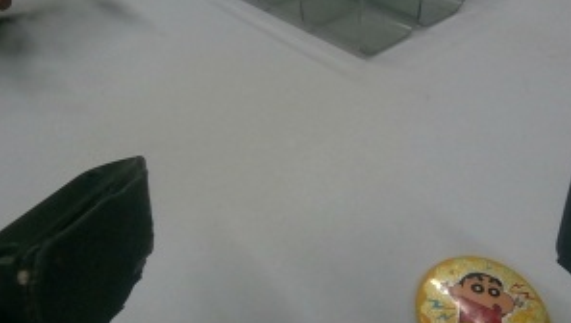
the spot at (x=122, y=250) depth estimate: 0.077 m.
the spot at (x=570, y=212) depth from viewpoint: 0.081 m.
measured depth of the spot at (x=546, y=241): 0.167 m.
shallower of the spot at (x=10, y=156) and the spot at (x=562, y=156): The spot at (x=562, y=156).
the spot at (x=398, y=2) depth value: 0.274 m.
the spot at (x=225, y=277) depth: 0.171 m.
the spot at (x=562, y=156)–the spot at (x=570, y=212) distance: 0.145 m.
